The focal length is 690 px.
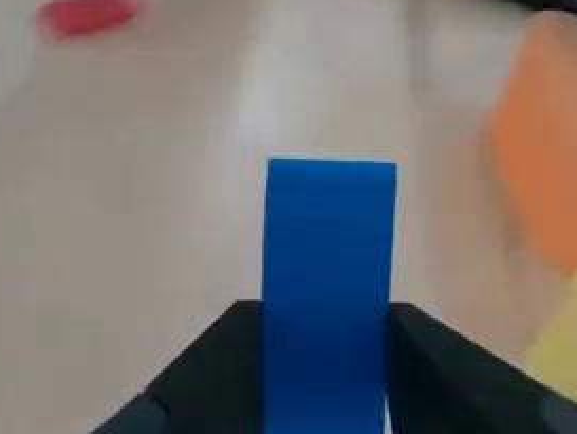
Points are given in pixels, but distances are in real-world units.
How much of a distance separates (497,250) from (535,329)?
0.140 feet

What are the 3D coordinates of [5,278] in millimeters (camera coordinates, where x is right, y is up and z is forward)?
(-94, -20, 225)

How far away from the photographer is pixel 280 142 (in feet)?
1.05

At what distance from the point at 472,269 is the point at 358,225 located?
0.22m

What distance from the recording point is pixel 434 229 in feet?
1.04

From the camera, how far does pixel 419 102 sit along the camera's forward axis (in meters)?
0.39

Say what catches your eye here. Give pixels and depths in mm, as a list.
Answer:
- blue eraser (330, 265): 103 mm

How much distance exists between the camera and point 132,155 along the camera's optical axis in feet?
0.93

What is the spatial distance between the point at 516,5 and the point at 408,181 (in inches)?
10.36

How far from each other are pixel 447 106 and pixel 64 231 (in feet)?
0.77

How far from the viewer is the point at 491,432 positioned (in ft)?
0.22

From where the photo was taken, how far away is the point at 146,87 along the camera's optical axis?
316 millimetres

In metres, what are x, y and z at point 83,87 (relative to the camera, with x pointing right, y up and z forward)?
(-0.091, 0.057, 0.301)

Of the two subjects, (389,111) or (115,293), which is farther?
(389,111)

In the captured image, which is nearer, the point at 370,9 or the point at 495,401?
the point at 495,401

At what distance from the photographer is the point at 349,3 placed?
438 millimetres

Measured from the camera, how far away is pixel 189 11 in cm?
37.0
